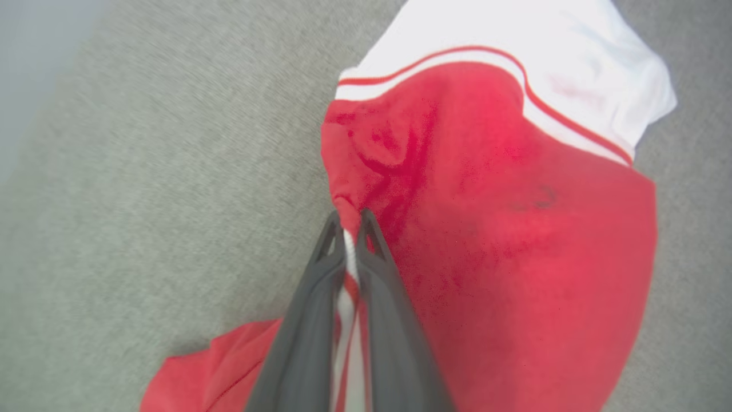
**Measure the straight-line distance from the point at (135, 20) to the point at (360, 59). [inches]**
5.7in

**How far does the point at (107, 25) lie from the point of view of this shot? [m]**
0.166m

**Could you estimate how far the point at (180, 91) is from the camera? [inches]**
6.1in

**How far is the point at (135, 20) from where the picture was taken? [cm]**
16.3cm

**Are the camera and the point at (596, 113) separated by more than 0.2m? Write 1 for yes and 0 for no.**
0

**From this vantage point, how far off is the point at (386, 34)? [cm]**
14.5cm

